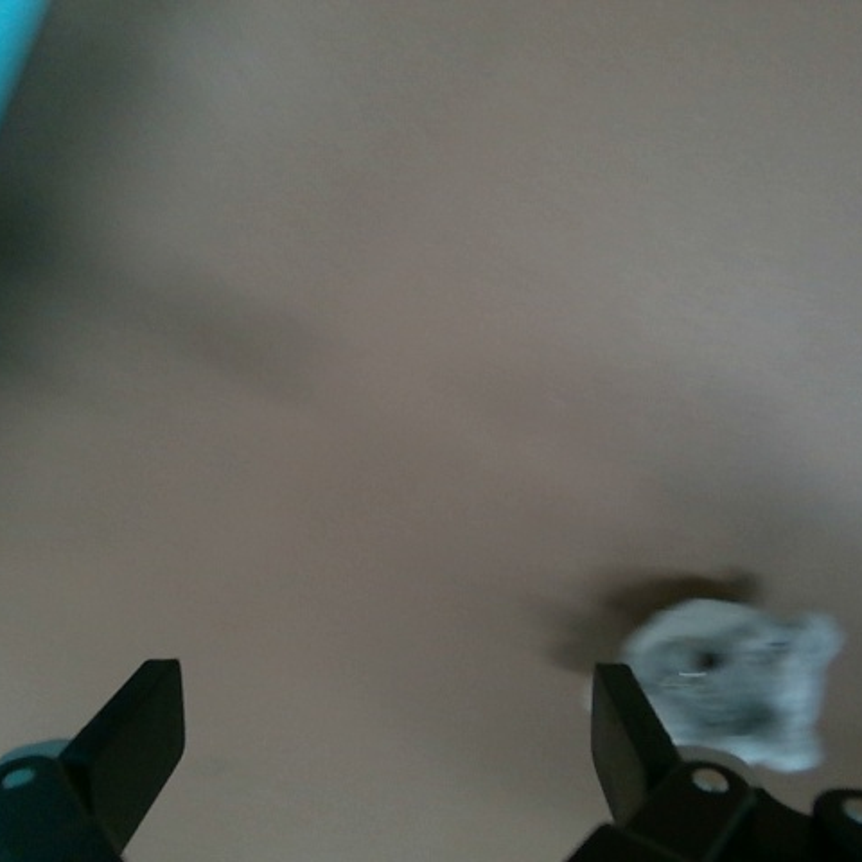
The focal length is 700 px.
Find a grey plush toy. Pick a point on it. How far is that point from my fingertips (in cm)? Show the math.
Where the fingertips would meet: at (387, 701), depth: about 16.4 cm
Grey plush toy: at (731, 674), depth: about 35.4 cm
Ahead = object depth - fingertip depth = 35.4 - 16.4 = 19.0 cm
Right of the fingertips: about 16.4 cm
Down from the fingertips: about 5.8 cm
Total distance = sqrt(ahead^2 + right^2 + down^2) = sqrt(19.0^2 + 16.4^2 + 5.8^2) = 25.8 cm
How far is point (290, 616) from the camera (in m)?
0.384
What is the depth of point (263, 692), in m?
0.399
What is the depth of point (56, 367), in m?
0.336
